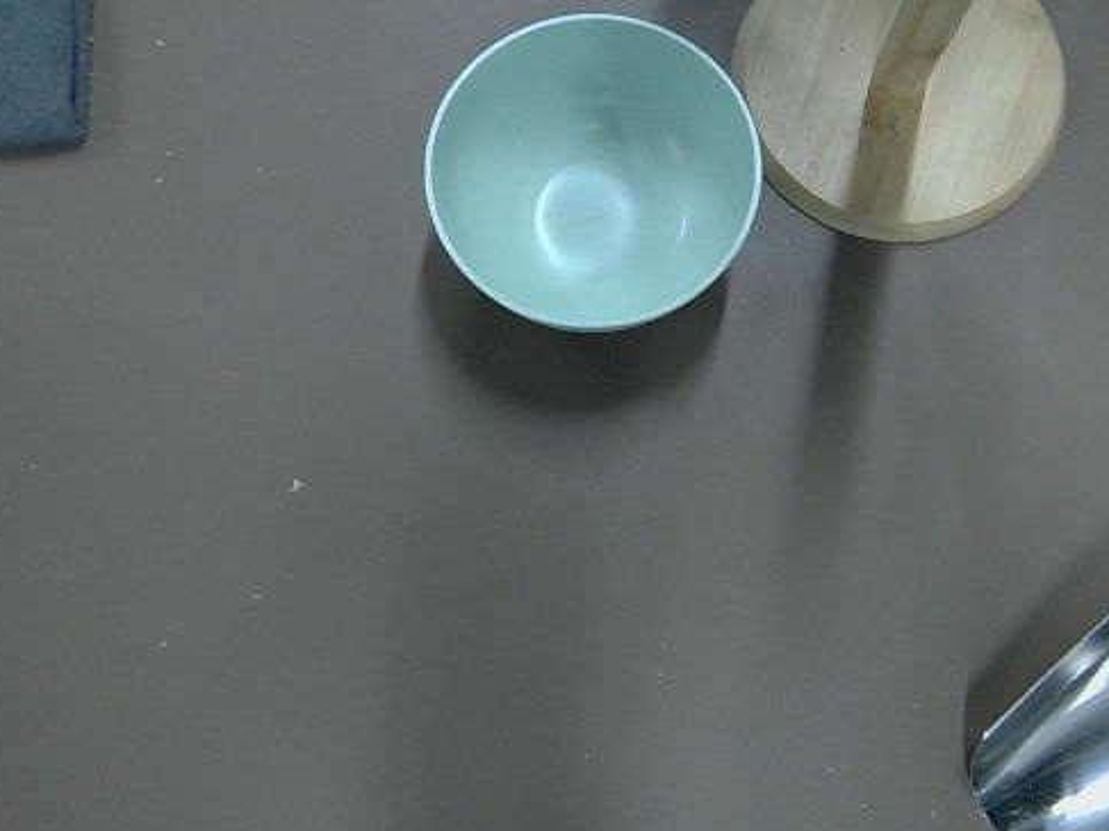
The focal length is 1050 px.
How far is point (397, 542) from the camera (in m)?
0.446
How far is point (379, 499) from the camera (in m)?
0.450
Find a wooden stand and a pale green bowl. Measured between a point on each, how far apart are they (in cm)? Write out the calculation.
Wooden stand: pixel (900, 64), depth ≈ 44.2 cm
Pale green bowl: pixel (590, 149), depth ≈ 46.7 cm
Difference in the image plane ≈ 13.4 cm
Depth difference = 46.7 - 44.2 = 2.5 cm
Straight-line distance = sqrt(difference in the image plane^2 + depth difference^2) = sqrt(13.4^2 + 2.5^2) = 13.6 cm
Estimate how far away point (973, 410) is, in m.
0.453
